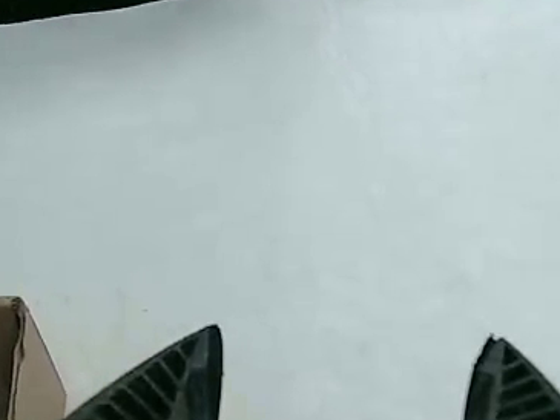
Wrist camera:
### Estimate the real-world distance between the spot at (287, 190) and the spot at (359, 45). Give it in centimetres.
12.6 cm

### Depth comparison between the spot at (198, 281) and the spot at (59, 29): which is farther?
The spot at (59, 29)

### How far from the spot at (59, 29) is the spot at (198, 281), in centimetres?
22.6 cm

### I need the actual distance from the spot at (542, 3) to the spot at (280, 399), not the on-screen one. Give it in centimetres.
30.5 cm

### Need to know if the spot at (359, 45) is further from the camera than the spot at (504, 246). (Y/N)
Y

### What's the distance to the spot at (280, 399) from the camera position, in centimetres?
23.3 cm

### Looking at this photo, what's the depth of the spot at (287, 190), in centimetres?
31.0 cm

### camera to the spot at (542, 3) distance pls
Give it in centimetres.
42.1 cm

